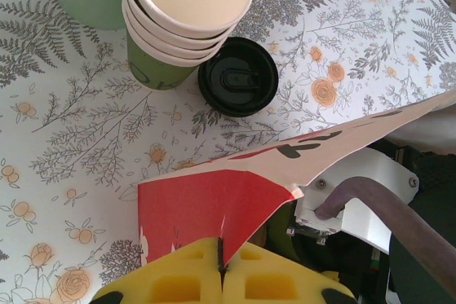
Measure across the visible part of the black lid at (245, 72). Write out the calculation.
Physical size: about 9.1 cm
Edges: (211, 106), (267, 52)
Apparent size = sqrt((267 - 211)^2 + (106 - 52)^2) = 78 px
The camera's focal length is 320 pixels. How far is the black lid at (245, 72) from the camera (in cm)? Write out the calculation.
Depth = focal length * physical size / apparent size = 320 * 9.1 / 78 = 37.3 cm
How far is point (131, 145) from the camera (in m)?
0.330
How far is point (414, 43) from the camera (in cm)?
51.5
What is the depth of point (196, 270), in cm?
7.1
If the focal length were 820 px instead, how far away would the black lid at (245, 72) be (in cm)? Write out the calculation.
Depth = focal length * physical size / apparent size = 820 * 9.1 / 78 = 95.7 cm
